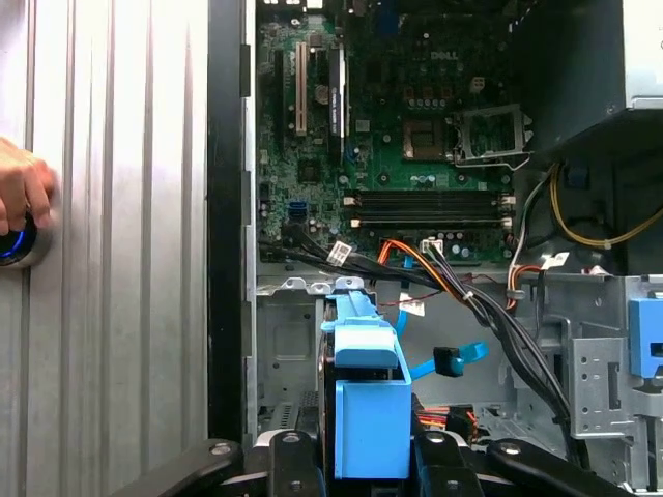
(1) For this image, determine the depth of point <17, 250>. Tell me briefly.
Solution: Maybe 0.380 meters.
(2) Camera-to-motherboard at pixel <414, 134> range? Tell me briefly.
Solution: Its depth is about 0.394 meters.
(3) For this photo, is point <438, 118> or point <660, 315> closer to the camera? Tell me briefly.
Solution: Point <660, 315>, I think.
(4) Give an estimate of the distance between the motherboard at pixel <414, 134> and point <438, 118>. Tell me briefly.
Solution: Straight line: 0.028 meters.
(5) Which of these two is further from the camera: point <455, 99>, point <637, 442>? Tell me briefly.
Solution: Probably point <455, 99>.
(6) Range to point <88, 223>? Tell me briefly.
Solution: Close to 0.406 meters.
(7) How far back from the lens is point <660, 220>? Tell me briefly.
Solution: The camera is 0.343 meters from point <660, 220>.
